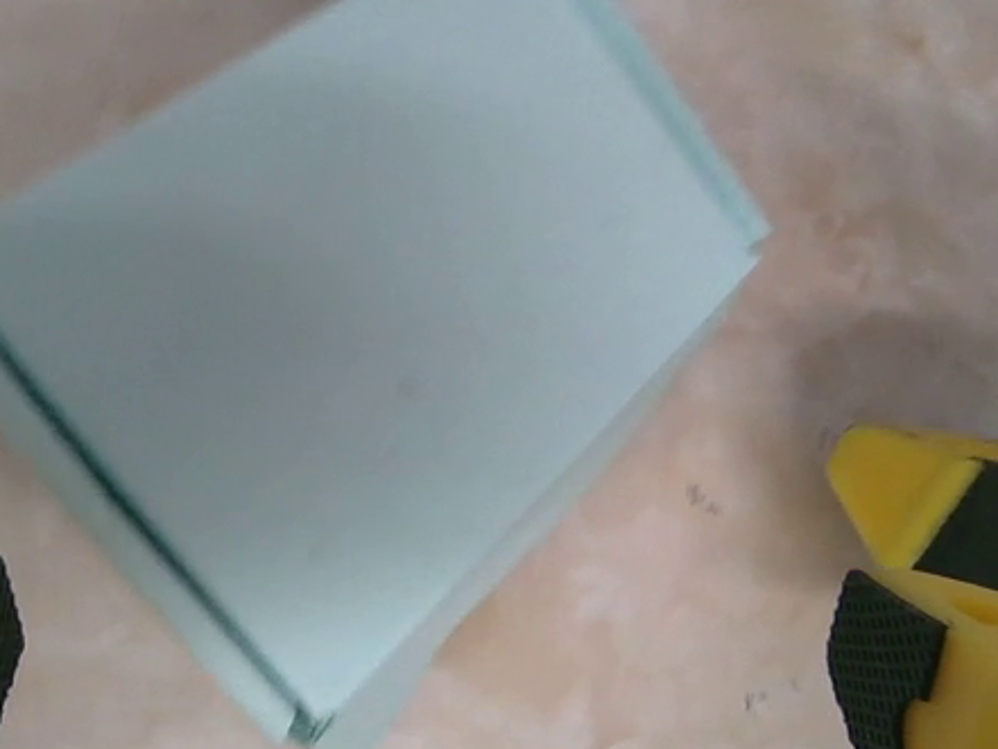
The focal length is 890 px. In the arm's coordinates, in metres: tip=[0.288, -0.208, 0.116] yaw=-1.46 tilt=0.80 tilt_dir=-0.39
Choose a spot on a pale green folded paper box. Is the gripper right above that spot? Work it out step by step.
Pale green folded paper box: at (342, 347)
Going straight down, the gripper lands at: (255, 564)
Offset right in the image: about 0.013 m
Offset up in the image: about 0.038 m
Image right, in the arm's axes = (cos(yaw), sin(yaw)) = (cos(-1.46), sin(-1.46)) = (0.111, -0.994)
Image up, in the arm's axes = (-sin(yaw), cos(yaw)) = (0.994, 0.111)
Move = offset right * image right + offset up * image up = 0.013 * (0.111, -0.994) + 0.038 * (0.994, 0.111) = (0.039, -0.009) m
Target = tip + move = (0.288, -0.208) + (0.039, -0.009) = (0.327, -0.217) m
Length of the move = sqrt(0.039^2 + (-0.009)^2) = 0.040 m
Lined up (within 0.02 m)? 0.040 >= 0.02, so no
